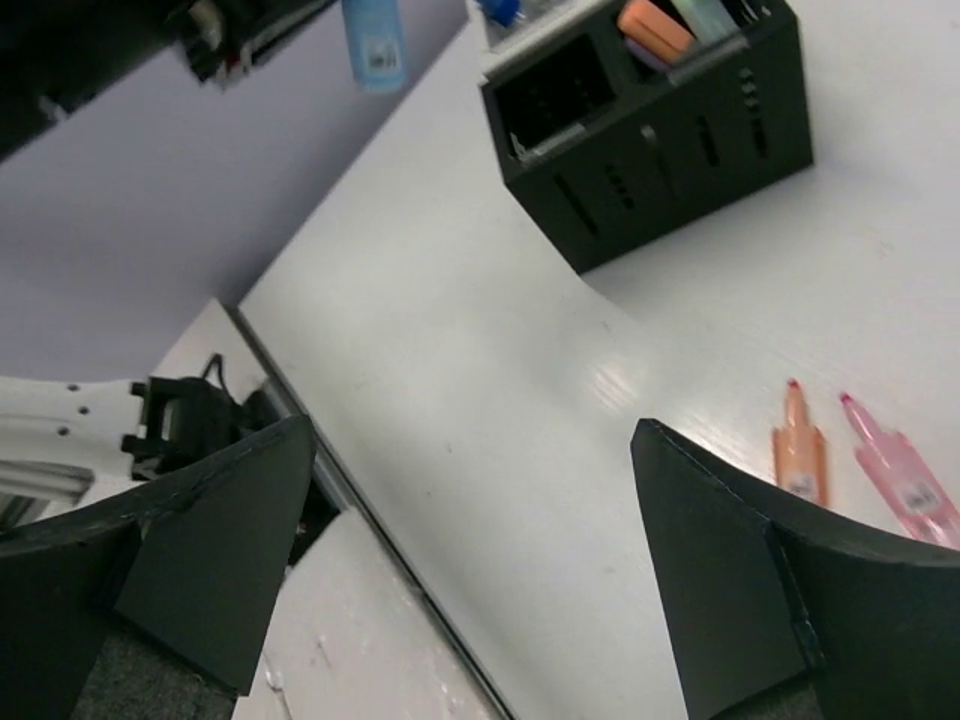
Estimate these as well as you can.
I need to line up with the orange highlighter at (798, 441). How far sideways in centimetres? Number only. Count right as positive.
18.5
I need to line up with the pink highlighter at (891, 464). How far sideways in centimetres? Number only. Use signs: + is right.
22.1
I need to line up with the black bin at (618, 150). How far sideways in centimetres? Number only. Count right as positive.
8.4
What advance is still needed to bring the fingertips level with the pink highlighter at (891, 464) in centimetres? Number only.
7.8
